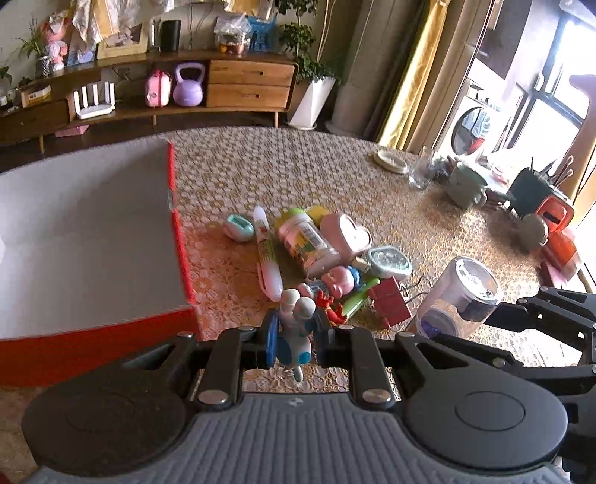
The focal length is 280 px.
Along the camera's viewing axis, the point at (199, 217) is 34.5 centimetres out.
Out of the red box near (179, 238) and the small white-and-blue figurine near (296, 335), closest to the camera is the small white-and-blue figurine.
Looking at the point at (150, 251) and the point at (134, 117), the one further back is the point at (134, 117).
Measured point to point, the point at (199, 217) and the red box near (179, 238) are 17.7 centimetres apart.
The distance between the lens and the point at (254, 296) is 28.3 centimetres.
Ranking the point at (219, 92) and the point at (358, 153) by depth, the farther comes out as the point at (219, 92).
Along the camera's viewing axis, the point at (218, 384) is 6.5 centimetres out.
